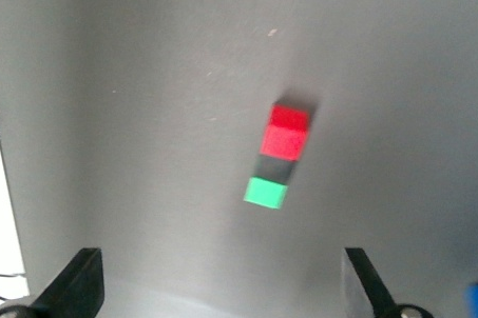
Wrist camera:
[request] From this photo, how wide is the red cube at (286, 133) (m)? A rough figure will do. Tell me briefly.
[reply] Approximately 0.04m.
[request] I want to know how far the red cube at (286, 133) is from the green cube at (263, 192). (Unit: m) A rough figure will do. Tell me briefly.
[reply] ~0.09m
[request] Give me the range from the camera to the green cube at (263, 192). (Unit: m) A rough figure will do. Tell me briefly.
[reply] About 0.43m.
